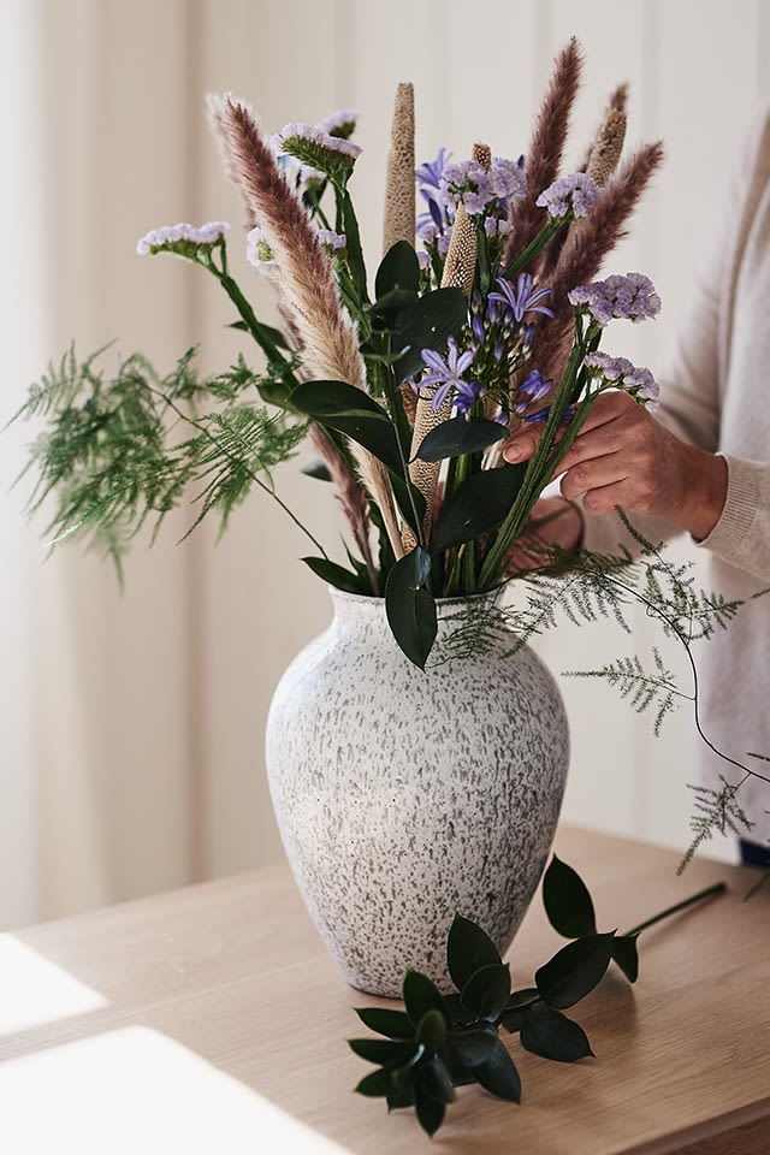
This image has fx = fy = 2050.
A grasp on the brown feathery plume seen at (x=304, y=280) requires a jaw opening of about three centimetres.
The speckled white vase is approximately twenty centimetres in width.
The speckled white vase has a depth from the camera of one hundred thirty-eight centimetres.
The physical width of the flower arrangement comes out to forty-eight centimetres.
